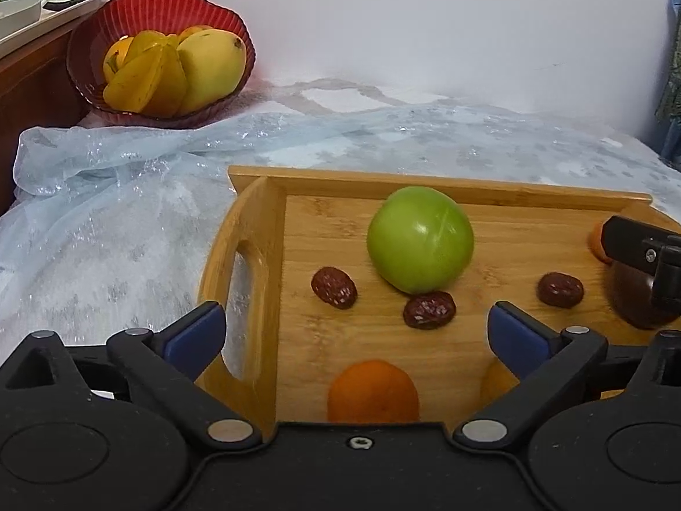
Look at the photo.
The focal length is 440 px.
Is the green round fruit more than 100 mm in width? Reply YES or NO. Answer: NO
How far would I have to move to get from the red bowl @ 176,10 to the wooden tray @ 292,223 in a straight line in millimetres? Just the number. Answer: 373
